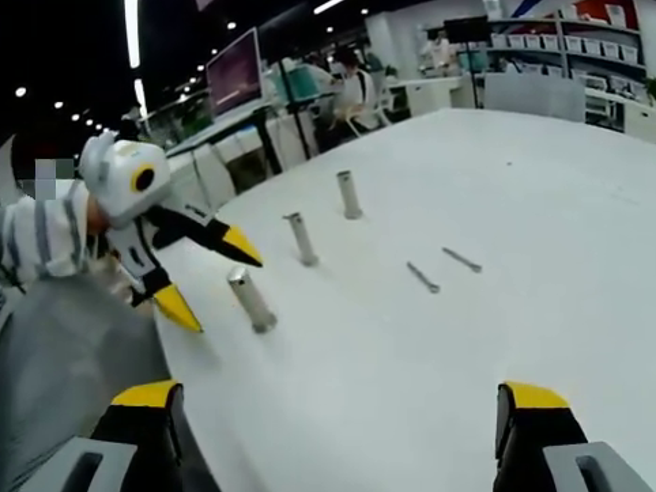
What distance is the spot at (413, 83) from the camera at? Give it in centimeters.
306 cm.
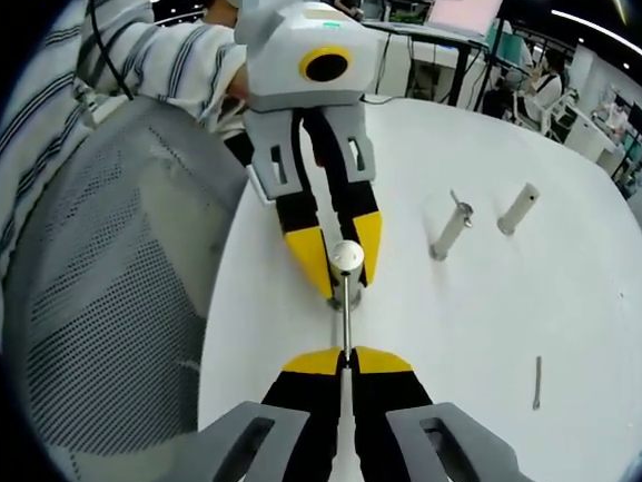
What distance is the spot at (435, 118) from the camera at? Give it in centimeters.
36 cm.
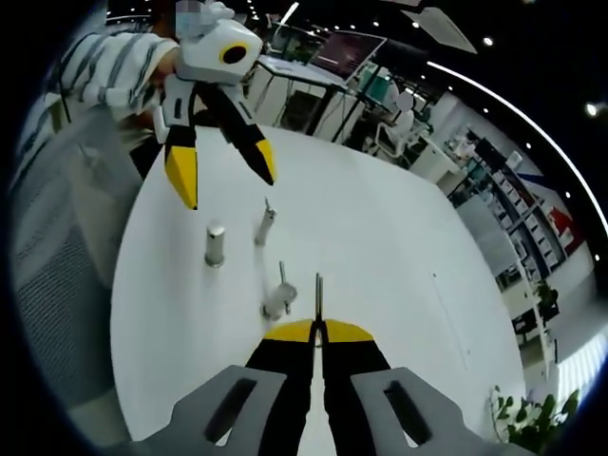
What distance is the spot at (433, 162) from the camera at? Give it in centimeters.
280 cm.
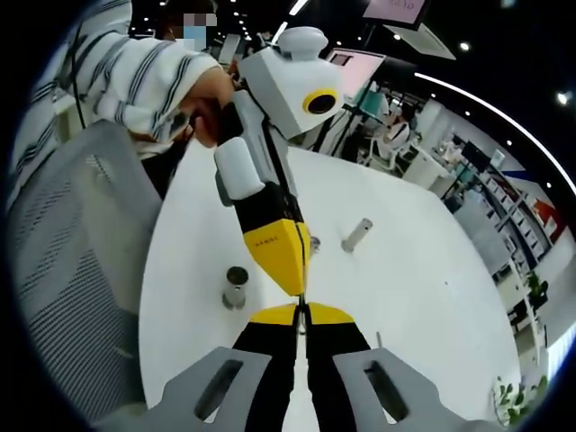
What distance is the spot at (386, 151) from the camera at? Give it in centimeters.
202 cm.
